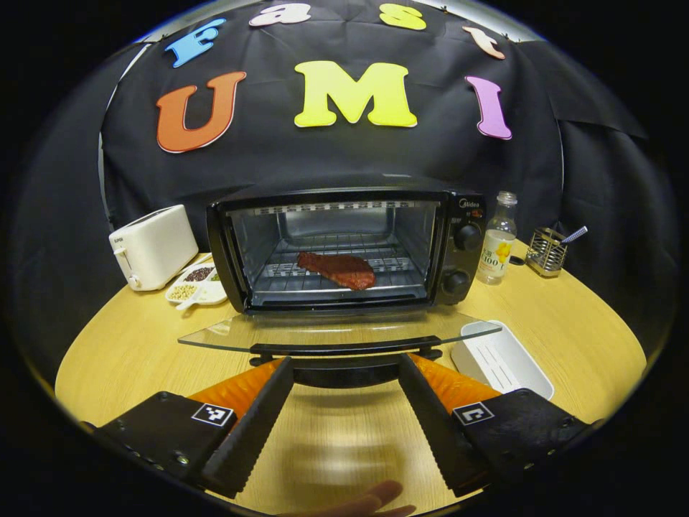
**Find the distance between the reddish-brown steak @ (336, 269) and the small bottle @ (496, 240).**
approximately 10.6 in

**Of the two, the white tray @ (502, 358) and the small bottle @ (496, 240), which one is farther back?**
the small bottle

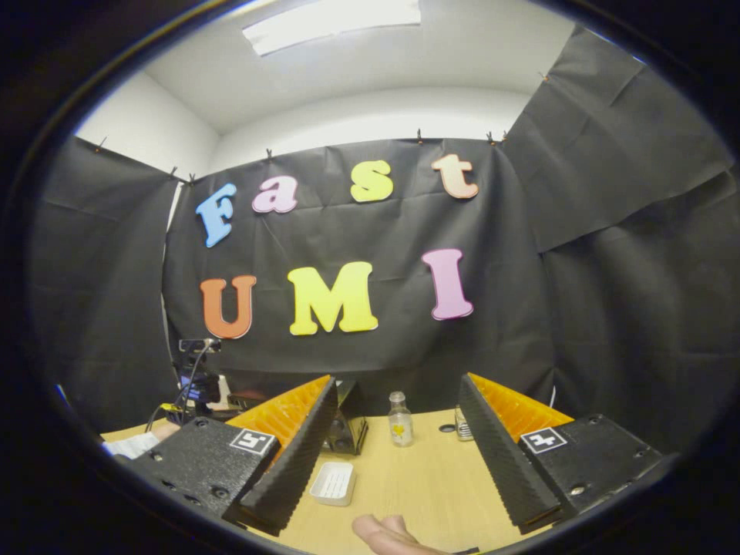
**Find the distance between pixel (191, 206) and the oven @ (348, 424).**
approximately 56.8 in

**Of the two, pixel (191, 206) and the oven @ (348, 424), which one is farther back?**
pixel (191, 206)

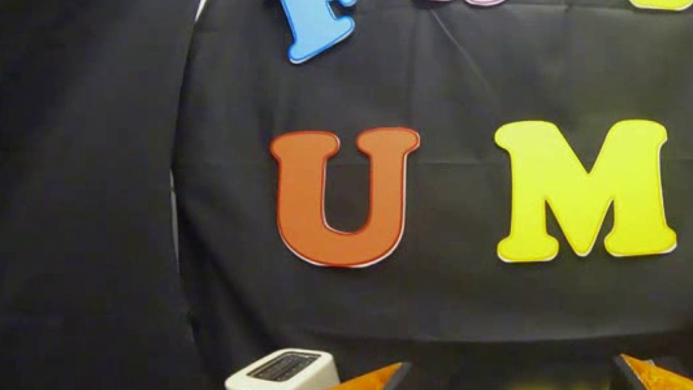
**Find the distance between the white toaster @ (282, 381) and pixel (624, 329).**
approximately 22.8 in

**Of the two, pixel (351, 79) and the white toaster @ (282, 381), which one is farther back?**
pixel (351, 79)

